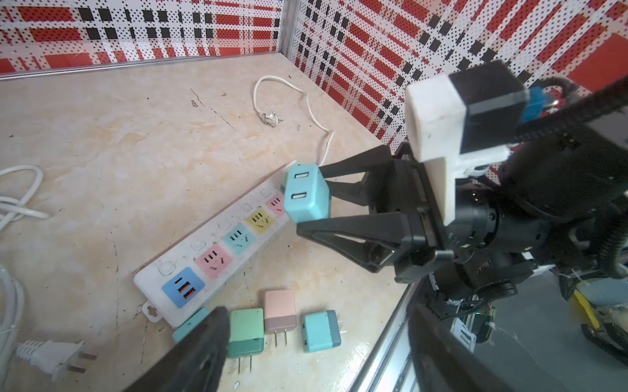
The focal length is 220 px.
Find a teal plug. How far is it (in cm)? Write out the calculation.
Location: (305, 198)
Edges: (305, 164), (307, 221)
Apparent span = sqrt((307 - 305)^2 + (221 - 164)^2) = 57 px
Real span ≈ 4.3 cm
Distance from the camera = focal length * real span / apparent span = 220 * 4.3 / 57 = 16.6 cm
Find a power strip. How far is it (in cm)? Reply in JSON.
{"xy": [201, 243], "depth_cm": 29.7}
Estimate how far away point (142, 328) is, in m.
0.26
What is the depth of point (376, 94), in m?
0.68
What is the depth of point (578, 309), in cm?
50.2
